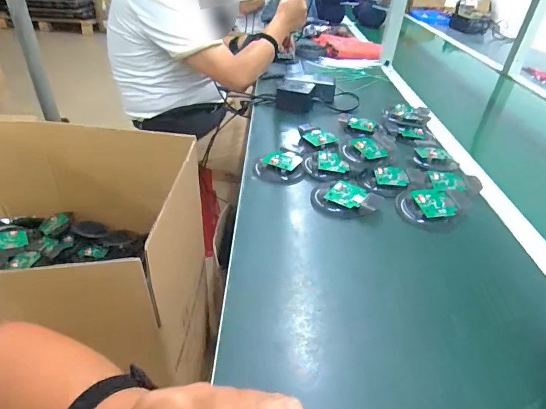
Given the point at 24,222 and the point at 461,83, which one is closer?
the point at 24,222

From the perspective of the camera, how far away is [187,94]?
1142mm

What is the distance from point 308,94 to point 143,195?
1.586 ft

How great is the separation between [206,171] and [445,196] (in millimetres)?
872

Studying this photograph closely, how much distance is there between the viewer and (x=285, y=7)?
3.627 ft

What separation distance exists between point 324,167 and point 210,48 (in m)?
0.53

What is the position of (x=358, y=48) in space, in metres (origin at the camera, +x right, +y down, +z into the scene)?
(0.299, -0.545, 1.251)

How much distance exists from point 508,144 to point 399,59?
4.092ft

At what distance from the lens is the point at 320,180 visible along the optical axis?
619 mm

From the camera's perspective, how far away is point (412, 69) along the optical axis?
7.221 ft

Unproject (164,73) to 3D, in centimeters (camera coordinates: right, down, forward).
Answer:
(-31.4, -37.7, 104.6)

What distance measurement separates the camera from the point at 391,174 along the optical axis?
608mm

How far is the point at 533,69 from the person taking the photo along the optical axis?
120.6 centimetres

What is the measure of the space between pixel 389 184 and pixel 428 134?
0.25 m

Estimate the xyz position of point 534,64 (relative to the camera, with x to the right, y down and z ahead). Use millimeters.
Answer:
(903, -482, 1228)

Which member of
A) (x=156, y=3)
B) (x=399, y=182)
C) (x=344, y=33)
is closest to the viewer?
(x=399, y=182)

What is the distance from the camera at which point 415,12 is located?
2143mm

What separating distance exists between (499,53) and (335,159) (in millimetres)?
1680

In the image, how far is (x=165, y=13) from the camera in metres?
0.90

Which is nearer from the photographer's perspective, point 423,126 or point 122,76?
point 423,126

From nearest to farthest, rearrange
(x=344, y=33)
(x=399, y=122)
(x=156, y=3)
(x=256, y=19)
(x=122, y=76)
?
(x=399, y=122) → (x=156, y=3) → (x=122, y=76) → (x=344, y=33) → (x=256, y=19)

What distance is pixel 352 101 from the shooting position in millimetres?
954
